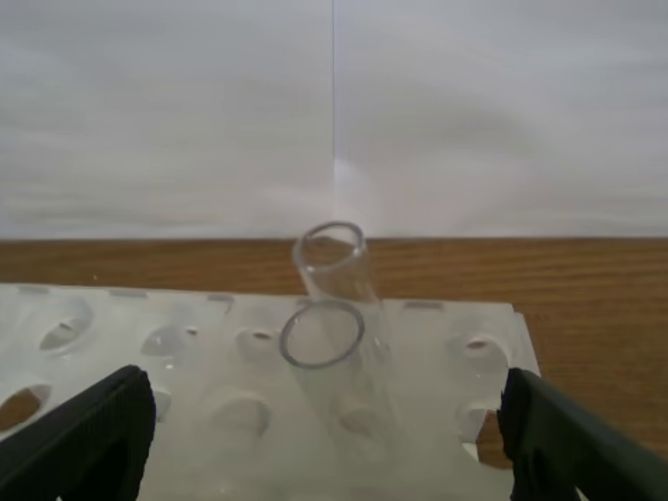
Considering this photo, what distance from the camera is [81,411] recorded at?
0.245ft

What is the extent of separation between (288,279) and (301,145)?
7.9 cm

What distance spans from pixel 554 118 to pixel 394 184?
9.2cm

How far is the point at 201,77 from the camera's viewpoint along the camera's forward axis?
0.773ft

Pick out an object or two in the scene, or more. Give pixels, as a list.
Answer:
- rack [35, 365]

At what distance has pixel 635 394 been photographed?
215 millimetres

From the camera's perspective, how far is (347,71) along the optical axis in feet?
0.762

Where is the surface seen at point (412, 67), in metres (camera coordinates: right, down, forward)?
(0.039, -0.092, 0.230)

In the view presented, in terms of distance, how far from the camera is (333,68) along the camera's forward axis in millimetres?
231

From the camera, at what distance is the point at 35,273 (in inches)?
11.36

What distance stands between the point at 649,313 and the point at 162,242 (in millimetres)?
297

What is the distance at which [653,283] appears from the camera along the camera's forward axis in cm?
26.8

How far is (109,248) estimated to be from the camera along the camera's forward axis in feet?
1.000

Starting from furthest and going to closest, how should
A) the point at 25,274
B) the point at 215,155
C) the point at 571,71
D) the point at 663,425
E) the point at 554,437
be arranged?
the point at 25,274 → the point at 215,155 → the point at 571,71 → the point at 663,425 → the point at 554,437

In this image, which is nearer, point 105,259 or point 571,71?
point 571,71

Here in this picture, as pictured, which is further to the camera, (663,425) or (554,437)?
(663,425)

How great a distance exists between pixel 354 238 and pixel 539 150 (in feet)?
0.390

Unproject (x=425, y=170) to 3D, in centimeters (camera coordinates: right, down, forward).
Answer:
(5.3, -4.7, 26.8)
